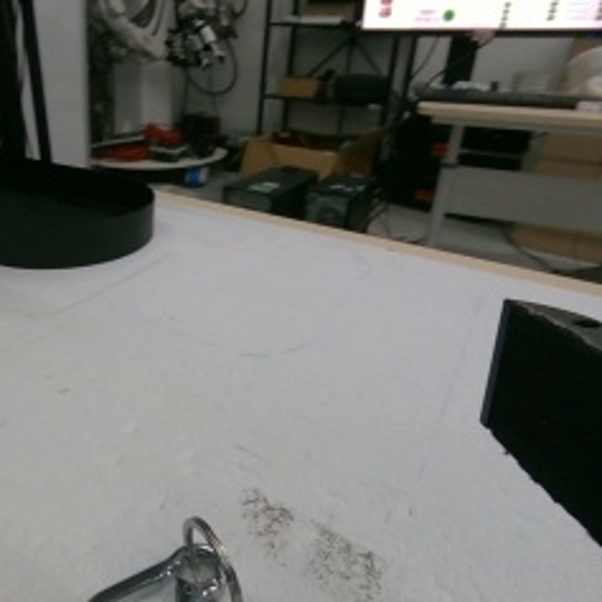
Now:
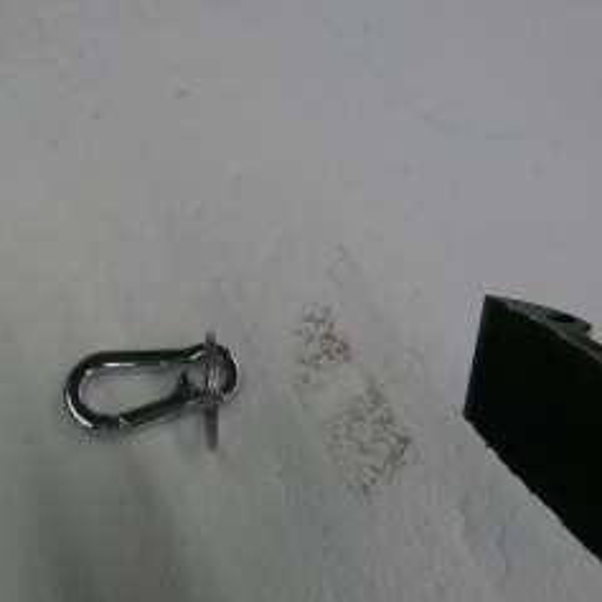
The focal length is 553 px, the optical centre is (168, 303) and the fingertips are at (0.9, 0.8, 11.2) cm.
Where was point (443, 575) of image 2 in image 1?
out of view
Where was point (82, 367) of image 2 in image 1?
out of view
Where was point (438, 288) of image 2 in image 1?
[319, 446]
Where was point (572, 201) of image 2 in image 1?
[359, 369]
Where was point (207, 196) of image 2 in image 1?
[121, 450]
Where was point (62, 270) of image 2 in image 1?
[24, 548]
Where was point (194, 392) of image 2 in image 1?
[192, 588]
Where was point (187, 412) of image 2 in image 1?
out of view
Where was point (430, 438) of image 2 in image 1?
[384, 545]
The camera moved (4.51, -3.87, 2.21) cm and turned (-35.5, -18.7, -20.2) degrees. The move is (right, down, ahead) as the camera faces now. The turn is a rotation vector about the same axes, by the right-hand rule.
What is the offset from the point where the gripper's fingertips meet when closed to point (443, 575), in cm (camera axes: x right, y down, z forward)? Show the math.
Same point in image 1: out of view, so can't triangulate
Depth by eye: about 13.8 cm
Right of the camera = (x - centre x) * depth / focal length = (443 - 168) * 13.8 / 553 = 6.9 cm
Down from the camera = (y - centre y) * depth / focal length = (575 - 303) * 13.8 / 553 = 6.8 cm
Offset = (right, down, depth) - fingertips = (6.9, 6.8, 13.8) - (0.9, 0.8, 11.2) = (6.0, 6.0, 2.6) cm
Between the fingers? no
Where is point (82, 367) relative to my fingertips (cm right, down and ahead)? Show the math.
Same point in image 1: out of view, so can't triangulate
Depth by eye: about 15.5 cm
Right of the camera = (x - centre x) * depth / focal length = (82 - 168) * 15.5 / 553 = -2.4 cm
Down from the camera = (y - centre y) * depth / focal length = (367 - 303) * 15.5 / 553 = 1.8 cm
Offset = (right, down, depth) - fingertips = (-2.4, 1.8, 15.5) - (0.9, 0.8, 11.2) = (-3.3, 1.0, 4.3) cm
Between the fingers? no
